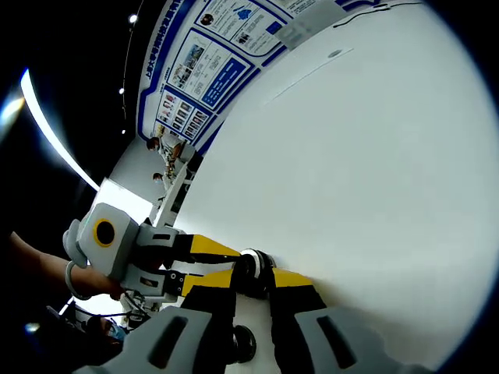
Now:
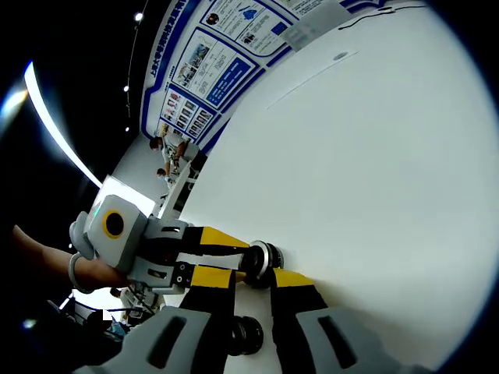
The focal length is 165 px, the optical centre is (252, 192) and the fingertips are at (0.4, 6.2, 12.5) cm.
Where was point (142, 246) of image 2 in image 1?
[134, 254]
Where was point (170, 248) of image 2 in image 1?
[161, 256]
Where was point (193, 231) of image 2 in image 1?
[184, 238]
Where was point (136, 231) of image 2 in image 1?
[127, 238]
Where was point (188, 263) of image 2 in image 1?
[179, 272]
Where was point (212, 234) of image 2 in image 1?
[202, 243]
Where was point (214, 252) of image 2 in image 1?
[205, 260]
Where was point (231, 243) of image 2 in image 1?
[221, 251]
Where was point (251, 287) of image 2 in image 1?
[245, 296]
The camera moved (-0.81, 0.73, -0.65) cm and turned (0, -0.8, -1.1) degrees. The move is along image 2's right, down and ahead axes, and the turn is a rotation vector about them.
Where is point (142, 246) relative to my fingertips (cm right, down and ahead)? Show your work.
Same point in image 1: (134, 254)
Lens distortion: too large to triangulate
Depth by eye ≈ 15.0 cm
Right of the camera ≈ -12.6 cm
Down from the camera ≈ 6.1 cm
From the fingertips = (right, down, depth) − fingertips = (-12.6, 6.1, 15.0) − (0.4, 6.2, 12.5) = (-13.0, -0.1, 2.5) cm
Is that point where the fingertips would close? no
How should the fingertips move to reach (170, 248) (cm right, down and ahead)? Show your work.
Same point in image 1: (161, 256)
Lens distortion: too large to triangulate
Depth by eye ≈ 16.0 cm
Right of the camera ≈ -9.2 cm
Down from the camera ≈ 6.3 cm
From the fingertips = (right, down, depth) − fingertips = (-9.2, 6.3, 16.0) − (0.4, 6.2, 12.5) = (-9.6, 0.1, 3.5) cm
Is that point where the fingertips would close? no
